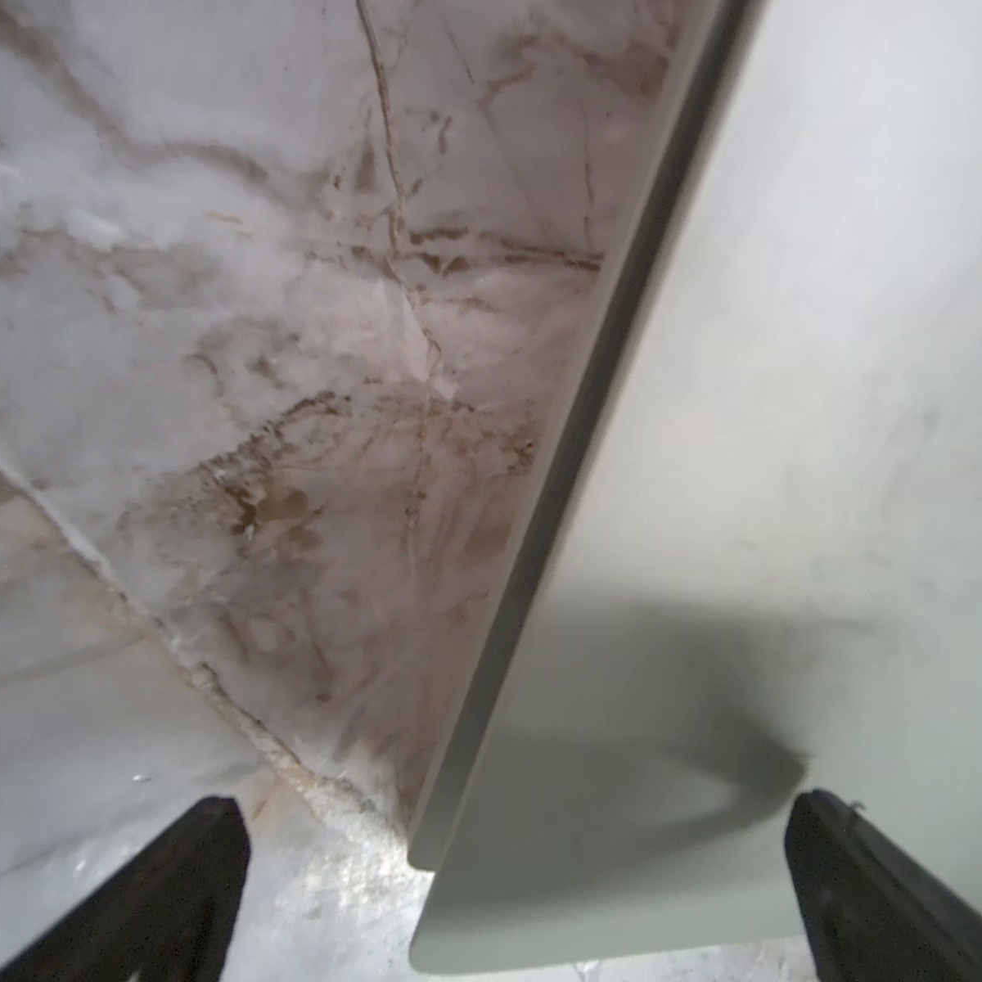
the lid at 937,424 horizontal side vs hand: right
the lid at 937,424 vertical displacement from TCP boresight, wrist camera: 6.7 centimeters up
